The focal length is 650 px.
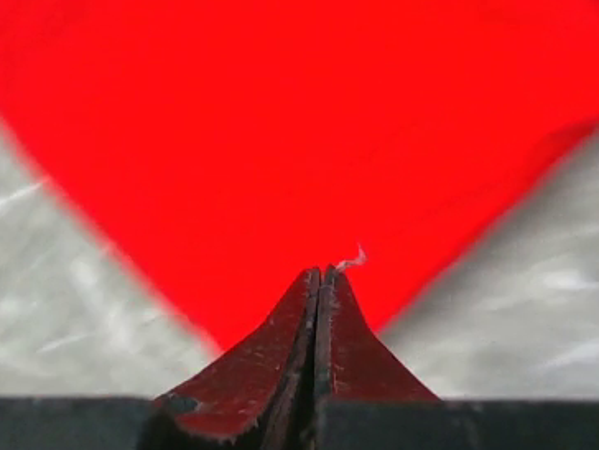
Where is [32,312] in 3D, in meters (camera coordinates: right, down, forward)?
(-0.135, 0.044, 0.337)

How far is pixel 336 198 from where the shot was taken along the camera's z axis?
231mm

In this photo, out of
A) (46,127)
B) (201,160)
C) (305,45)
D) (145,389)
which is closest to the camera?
(305,45)

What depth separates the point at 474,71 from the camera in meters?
0.196

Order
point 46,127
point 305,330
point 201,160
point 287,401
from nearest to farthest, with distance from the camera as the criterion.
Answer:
point 287,401 → point 305,330 → point 201,160 → point 46,127

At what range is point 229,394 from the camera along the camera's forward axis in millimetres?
81

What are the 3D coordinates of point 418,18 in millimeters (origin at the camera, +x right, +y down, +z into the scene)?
(38, -66, 203)

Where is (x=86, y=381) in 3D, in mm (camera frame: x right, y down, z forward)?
(-106, 78, 333)

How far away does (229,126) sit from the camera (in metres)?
0.242

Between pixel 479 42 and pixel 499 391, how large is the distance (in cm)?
13.4

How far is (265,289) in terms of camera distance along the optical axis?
0.823 feet

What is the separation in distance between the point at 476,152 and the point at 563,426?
6.97 inches

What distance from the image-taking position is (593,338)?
0.751 ft

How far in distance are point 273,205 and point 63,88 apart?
0.102 metres

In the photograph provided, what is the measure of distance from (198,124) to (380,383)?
0.593ft

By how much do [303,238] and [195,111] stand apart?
0.208ft

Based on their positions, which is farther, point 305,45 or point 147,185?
point 147,185

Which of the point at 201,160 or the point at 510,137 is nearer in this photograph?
the point at 510,137

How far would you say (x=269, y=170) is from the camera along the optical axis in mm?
239

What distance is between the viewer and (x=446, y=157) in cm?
20.8

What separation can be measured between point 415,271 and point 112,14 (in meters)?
0.151

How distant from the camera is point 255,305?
254 mm
